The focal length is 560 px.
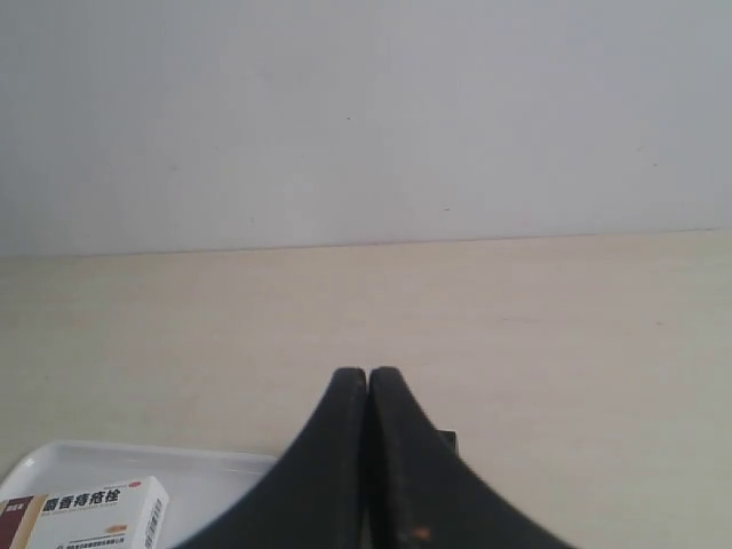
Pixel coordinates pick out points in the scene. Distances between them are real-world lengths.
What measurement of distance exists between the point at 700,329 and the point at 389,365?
0.851ft

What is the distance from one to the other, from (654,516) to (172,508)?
33.4 cm

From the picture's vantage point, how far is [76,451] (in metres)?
0.49

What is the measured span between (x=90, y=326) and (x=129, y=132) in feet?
0.73

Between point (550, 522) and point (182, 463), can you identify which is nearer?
point (550, 522)

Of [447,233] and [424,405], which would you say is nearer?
[424,405]

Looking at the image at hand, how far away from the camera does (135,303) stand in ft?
2.17

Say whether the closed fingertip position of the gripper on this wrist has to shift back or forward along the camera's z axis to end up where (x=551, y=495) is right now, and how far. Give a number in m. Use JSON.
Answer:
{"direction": "forward", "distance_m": 0.262}

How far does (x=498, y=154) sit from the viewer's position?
22.00 inches

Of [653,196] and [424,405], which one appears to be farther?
[653,196]

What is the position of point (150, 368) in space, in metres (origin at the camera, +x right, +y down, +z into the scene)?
(-0.213, 0.117, 0.565)

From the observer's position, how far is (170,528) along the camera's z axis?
411 mm

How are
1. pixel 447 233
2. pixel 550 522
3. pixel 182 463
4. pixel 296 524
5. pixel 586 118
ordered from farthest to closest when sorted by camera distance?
1. pixel 447 233
2. pixel 586 118
3. pixel 182 463
4. pixel 550 522
5. pixel 296 524

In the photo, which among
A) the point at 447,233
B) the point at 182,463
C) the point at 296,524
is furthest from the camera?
the point at 447,233

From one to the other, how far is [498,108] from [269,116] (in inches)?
8.96

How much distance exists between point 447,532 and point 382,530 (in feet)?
0.07

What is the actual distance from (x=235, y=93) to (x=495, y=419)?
393 mm

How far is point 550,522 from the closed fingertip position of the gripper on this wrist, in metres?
0.31

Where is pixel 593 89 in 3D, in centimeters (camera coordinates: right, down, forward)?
(20.2, -14.3, 50.2)

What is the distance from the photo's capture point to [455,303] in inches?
21.71

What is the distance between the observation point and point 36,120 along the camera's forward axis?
0.64 metres

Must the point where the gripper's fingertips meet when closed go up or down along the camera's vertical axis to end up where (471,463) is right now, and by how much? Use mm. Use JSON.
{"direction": "down", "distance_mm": 122}

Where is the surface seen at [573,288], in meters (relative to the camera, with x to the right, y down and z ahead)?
(0.198, 0.035, 0.536)

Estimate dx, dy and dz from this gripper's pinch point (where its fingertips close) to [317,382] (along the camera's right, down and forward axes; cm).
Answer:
(-4.2, 8.5, 38.4)

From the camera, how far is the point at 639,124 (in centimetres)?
51.4

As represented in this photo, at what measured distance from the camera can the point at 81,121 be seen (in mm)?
628

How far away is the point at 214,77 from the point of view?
56.2 centimetres
